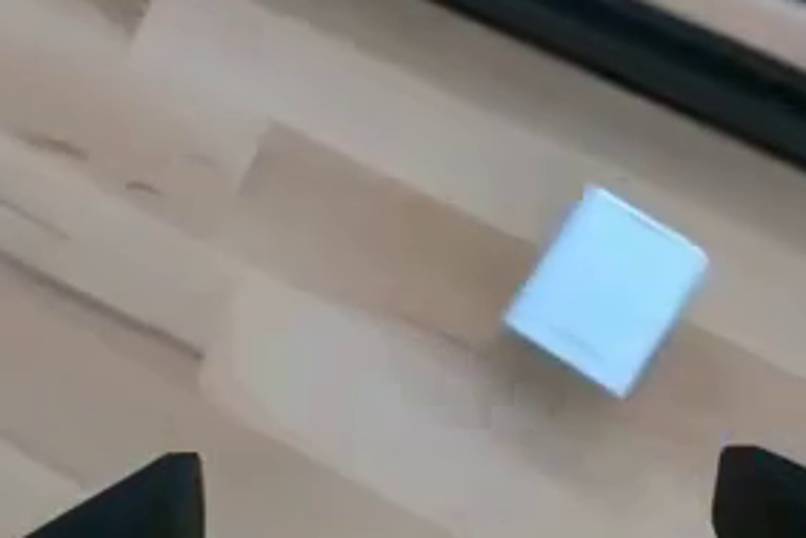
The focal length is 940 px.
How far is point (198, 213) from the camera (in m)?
0.29
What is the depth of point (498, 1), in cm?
26.2
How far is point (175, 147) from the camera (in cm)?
29.1
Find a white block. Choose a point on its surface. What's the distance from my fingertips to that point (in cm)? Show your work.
Where the fingertips would meet: pixel (486, 501), depth: about 10.9 cm
White block: pixel (610, 290), depth: about 24.3 cm
Ahead = object depth - fingertip depth = 24.3 - 10.9 = 13.4 cm
Right of the fingertips: about 4.5 cm
Down from the fingertips: about -3.2 cm
Distance = sqrt(ahead^2 + right^2 + down^2) = sqrt(13.4^2 + 4.5^2 + (-3.2)^2) = 14.5 cm
